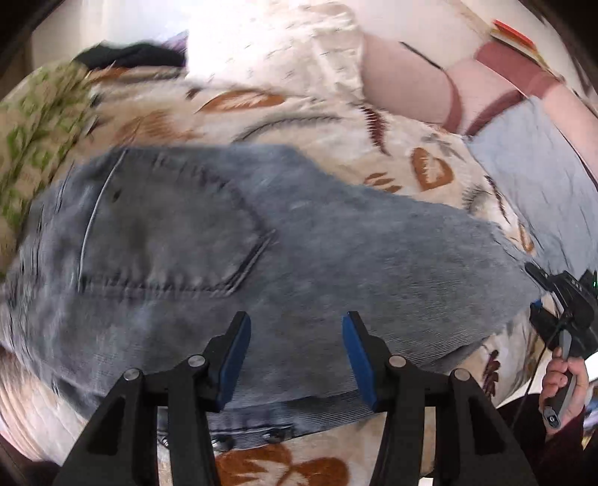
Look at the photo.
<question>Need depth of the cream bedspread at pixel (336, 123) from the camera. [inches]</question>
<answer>Along the camera's viewing axis, the cream bedspread at pixel (336, 123) is 13.8in out.</answer>
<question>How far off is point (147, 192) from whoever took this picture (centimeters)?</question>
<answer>In this image, the depth of point (147, 192) is roughly 13.8cm.</answer>
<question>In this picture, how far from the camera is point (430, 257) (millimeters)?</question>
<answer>Point (430, 257) appears at a camera distance of 209mm.</answer>
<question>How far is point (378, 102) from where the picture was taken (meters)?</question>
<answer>Point (378, 102) has a depth from the camera of 0.478m.</answer>
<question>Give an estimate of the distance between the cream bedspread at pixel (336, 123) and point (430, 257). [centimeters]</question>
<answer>The segment joining the cream bedspread at pixel (336, 123) and point (430, 257) has a length of 28.1cm.</answer>
